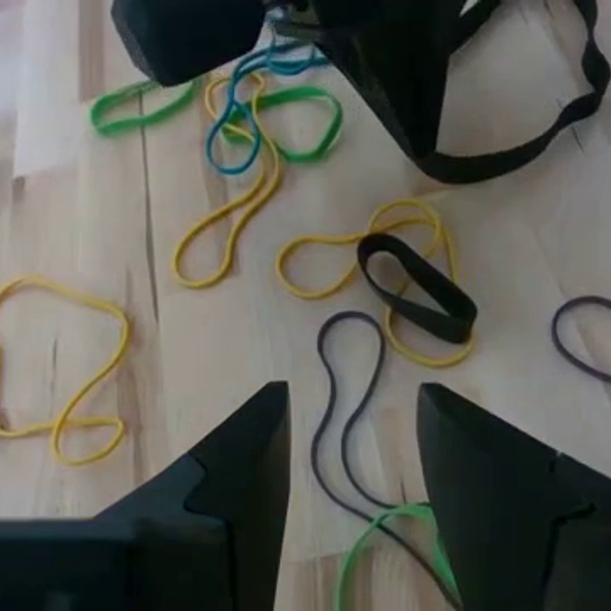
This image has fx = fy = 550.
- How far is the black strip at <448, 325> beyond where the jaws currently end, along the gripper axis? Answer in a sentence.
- Projected onto the approach axis, the distance from the fingertips to the black strip at <448, 325> comes to 10.1 centimeters.
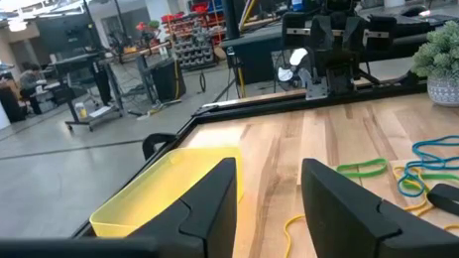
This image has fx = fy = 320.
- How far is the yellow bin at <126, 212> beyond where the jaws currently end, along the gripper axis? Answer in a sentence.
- Projected onto the approach axis, the distance from the fingertips to the yellow bin at <126, 212> comes to 19.6 centimeters.
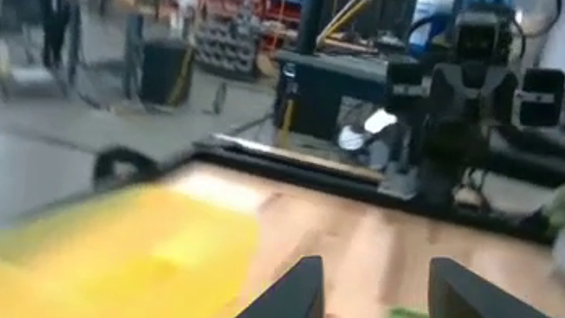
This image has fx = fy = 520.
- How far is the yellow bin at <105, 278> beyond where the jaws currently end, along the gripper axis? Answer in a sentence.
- Projected onto the approach axis, the distance from the fingertips to the yellow bin at <105, 278> comes to 22.5 centimeters.
